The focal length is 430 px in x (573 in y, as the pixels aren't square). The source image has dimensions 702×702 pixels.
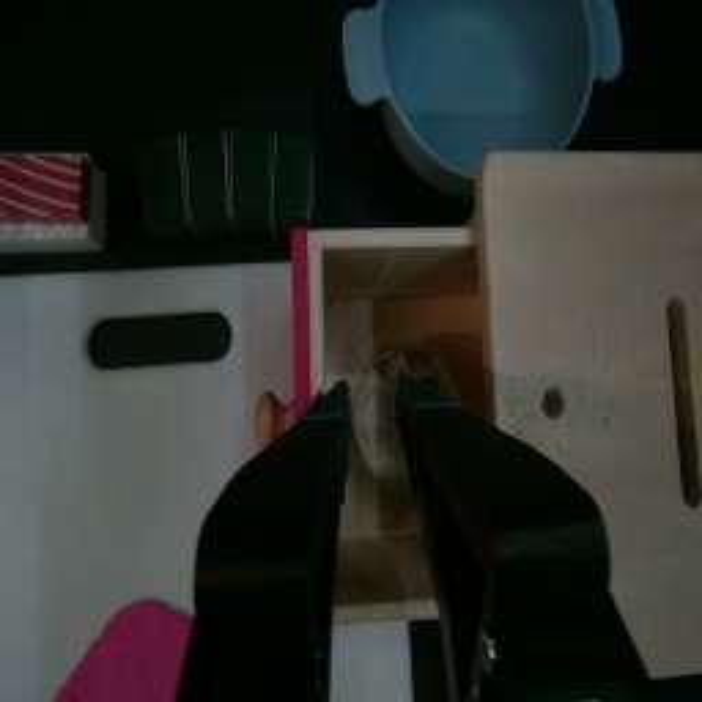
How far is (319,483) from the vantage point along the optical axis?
8.5 centimetres

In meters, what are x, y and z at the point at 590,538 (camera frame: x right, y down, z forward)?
(0.040, 0.023, 0.071)

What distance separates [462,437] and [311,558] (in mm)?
44

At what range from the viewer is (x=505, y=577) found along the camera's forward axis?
0.231 feet

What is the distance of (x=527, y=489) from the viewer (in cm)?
7.8

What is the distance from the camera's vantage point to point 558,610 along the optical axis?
69 millimetres

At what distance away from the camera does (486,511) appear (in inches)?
2.91

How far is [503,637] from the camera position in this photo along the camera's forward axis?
6.9cm

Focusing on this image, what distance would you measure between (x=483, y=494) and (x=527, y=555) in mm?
11

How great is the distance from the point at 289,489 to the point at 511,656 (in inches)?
1.69

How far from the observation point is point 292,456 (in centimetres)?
9.4

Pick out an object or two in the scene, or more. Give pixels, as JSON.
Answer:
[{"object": "cutter", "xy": [398, 371]}, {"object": "drawer", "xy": [357, 275]}, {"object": "wooden box", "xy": [590, 303]}]

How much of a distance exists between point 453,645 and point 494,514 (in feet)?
0.134

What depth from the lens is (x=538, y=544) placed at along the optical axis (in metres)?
0.071

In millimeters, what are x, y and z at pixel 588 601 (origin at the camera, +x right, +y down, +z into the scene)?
(39, 31, 70)
